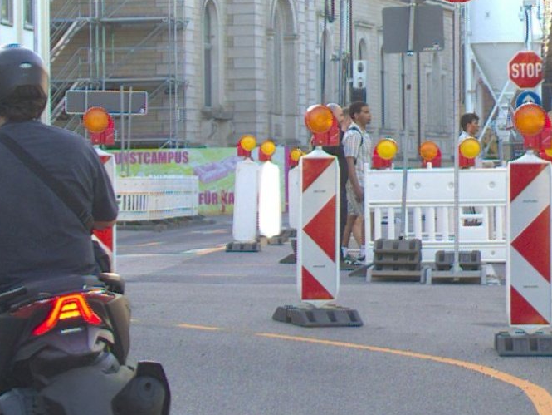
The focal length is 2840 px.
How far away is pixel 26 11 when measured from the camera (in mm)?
76195

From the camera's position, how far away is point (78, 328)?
31.0 ft

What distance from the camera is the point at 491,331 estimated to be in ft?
64.7

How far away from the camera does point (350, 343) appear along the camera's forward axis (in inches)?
725

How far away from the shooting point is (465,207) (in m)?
28.0

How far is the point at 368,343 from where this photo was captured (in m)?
18.4

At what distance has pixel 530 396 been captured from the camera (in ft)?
48.6

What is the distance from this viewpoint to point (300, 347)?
715 inches
